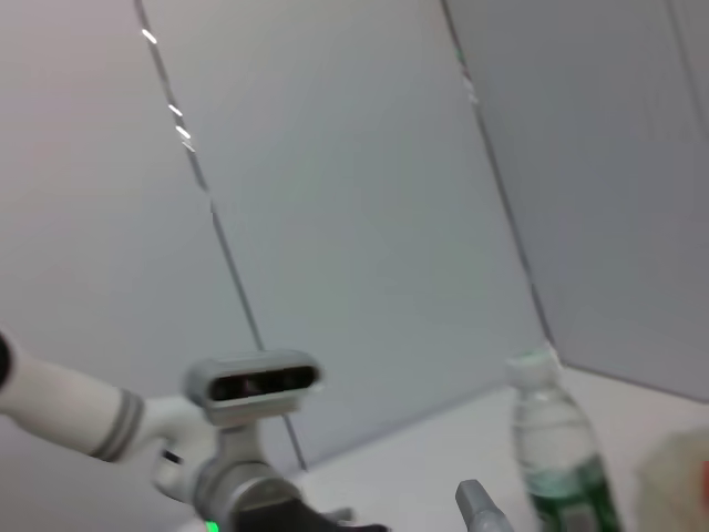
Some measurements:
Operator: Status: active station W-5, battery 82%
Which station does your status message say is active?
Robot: W-5
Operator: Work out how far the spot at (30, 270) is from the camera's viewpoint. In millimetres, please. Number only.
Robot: 813
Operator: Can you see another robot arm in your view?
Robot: Yes, on the left
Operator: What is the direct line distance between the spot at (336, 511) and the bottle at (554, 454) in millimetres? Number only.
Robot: 356
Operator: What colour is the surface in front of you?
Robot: White
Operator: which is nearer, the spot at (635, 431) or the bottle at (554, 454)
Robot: bottle at (554, 454)
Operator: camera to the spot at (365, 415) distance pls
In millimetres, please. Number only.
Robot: 929
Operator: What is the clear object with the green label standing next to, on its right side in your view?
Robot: It is next to a pale, blurry object with a bit of red on it.
